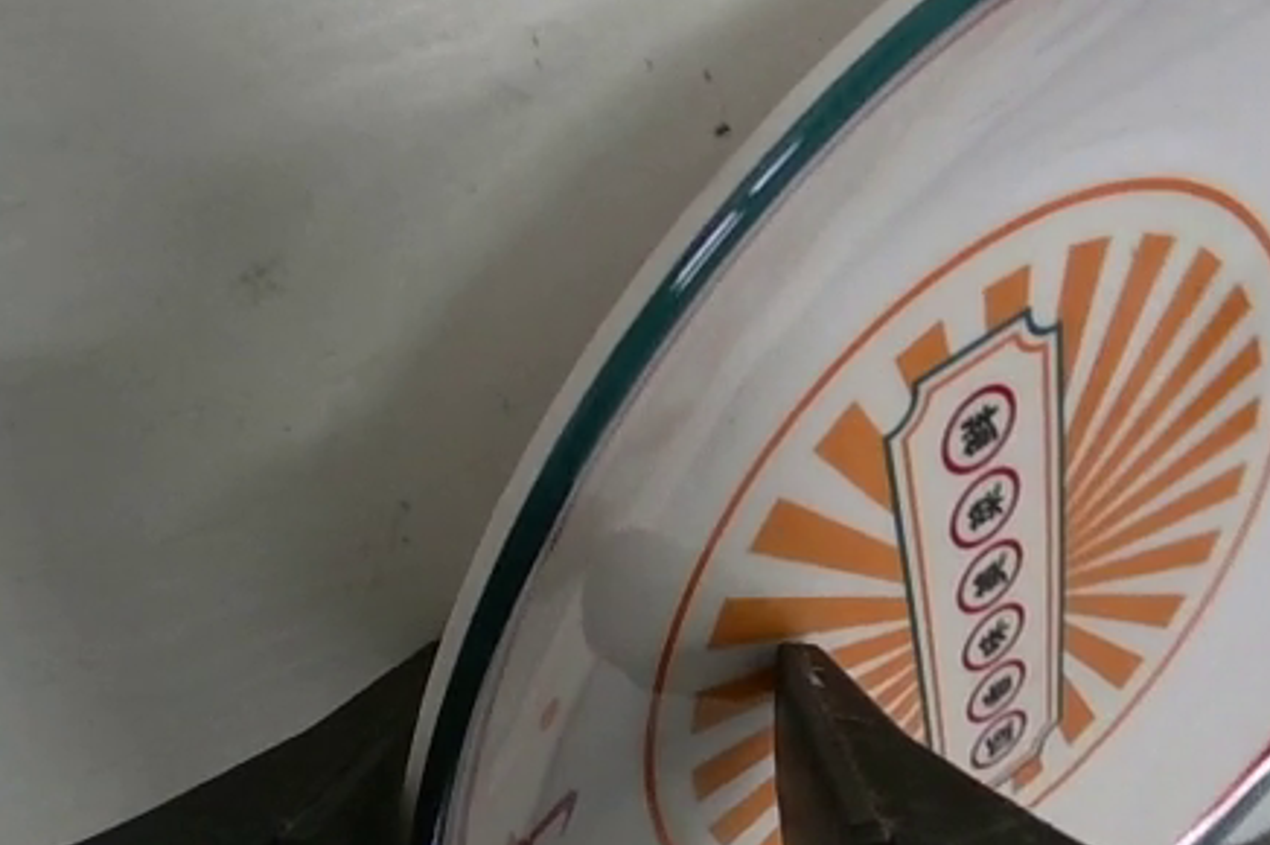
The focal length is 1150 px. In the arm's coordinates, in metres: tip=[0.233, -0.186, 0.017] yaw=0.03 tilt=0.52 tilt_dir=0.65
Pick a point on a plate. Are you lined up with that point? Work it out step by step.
Plate: pixel (1070, 383)
Where the gripper would land: (615, 667)
Gap right in the picture ≈ 0.060 m
Gap up in the picture ≈ 0.032 m
Picture right, in the arm's axes = (cos(yaw), sin(yaw)) = (cos(0.03), sin(0.03)) = (1.000, 0.030)
Picture up, in the arm's axes = (-sin(yaw), cos(yaw)) = (-0.030, 1.000)
Move = gap right × picture right + gap up × picture up = 0.060 × (1.000, 0.030) + 0.032 × (-0.030, 1.000) = (0.059, 0.034) m
New position = tip + move = (0.233, -0.186) + (0.059, 0.034) = (0.292, -0.152) m
Length of the move = √(0.059² + 0.034²) = 0.068 m
Lined up (within 0.02 m)? 0.068 ≥ 0.02, so no
